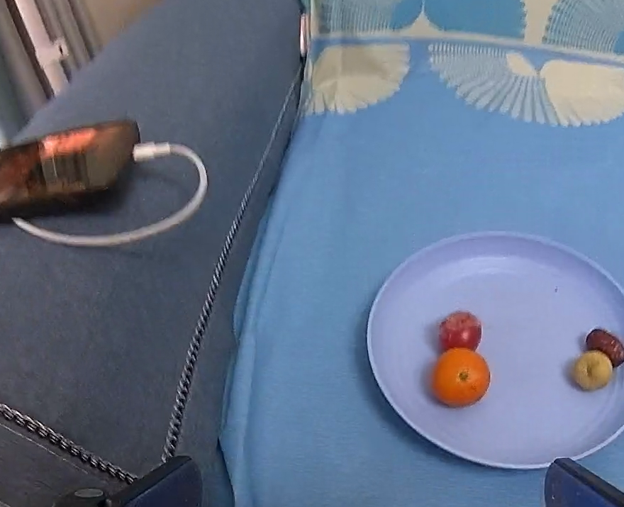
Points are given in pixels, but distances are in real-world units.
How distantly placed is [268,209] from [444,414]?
0.256 metres

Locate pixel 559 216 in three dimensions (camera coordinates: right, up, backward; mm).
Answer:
(228, 40, -453)

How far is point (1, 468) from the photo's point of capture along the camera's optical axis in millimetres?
201

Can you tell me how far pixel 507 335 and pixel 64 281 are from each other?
29.9cm

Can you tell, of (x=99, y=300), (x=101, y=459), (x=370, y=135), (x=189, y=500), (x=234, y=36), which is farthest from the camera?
(x=370, y=135)

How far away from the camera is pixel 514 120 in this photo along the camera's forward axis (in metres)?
0.570

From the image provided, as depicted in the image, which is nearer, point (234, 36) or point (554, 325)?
point (554, 325)

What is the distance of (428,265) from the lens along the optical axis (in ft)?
1.327

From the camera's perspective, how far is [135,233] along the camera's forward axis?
28.2 centimetres

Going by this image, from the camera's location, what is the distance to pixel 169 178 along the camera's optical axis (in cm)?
34.1

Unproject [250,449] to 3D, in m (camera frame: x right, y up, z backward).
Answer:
(-0.042, -0.124, -0.321)

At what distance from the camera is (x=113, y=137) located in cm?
32.1

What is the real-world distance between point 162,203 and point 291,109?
1.064 ft

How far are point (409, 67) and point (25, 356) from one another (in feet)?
1.928

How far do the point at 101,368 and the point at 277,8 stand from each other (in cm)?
50.6

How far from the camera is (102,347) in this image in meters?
0.266

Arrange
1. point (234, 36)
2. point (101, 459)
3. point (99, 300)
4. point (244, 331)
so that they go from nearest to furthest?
point (101, 459) < point (99, 300) < point (244, 331) < point (234, 36)

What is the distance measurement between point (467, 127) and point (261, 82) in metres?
0.234

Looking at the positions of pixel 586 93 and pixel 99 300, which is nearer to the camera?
pixel 99 300

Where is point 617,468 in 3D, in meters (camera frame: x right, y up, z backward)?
(0.196, -0.134, -0.276)

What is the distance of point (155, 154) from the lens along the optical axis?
0.316m

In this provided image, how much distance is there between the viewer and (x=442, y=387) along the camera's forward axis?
322mm

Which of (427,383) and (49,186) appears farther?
(427,383)
